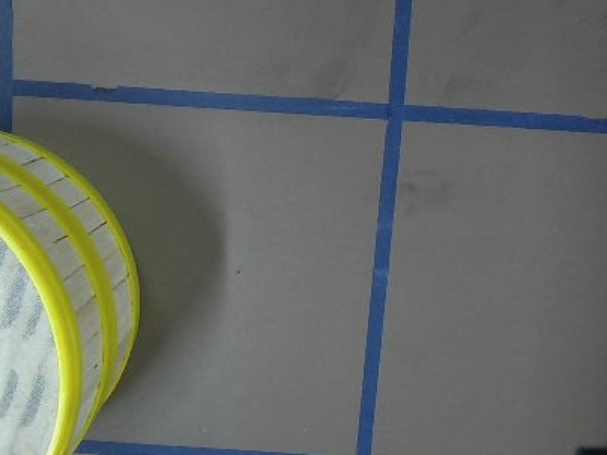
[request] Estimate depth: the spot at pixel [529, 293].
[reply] Roughly 452 mm
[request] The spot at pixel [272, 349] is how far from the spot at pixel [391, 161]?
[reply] Roughly 146 mm
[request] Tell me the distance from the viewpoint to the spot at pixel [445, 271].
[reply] Roughly 450 mm
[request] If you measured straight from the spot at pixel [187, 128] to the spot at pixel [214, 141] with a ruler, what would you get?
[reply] Roughly 19 mm
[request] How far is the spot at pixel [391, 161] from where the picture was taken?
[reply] Roughly 436 mm
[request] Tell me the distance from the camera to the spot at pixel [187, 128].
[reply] Roughly 435 mm
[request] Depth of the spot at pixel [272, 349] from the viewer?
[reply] Roughly 463 mm
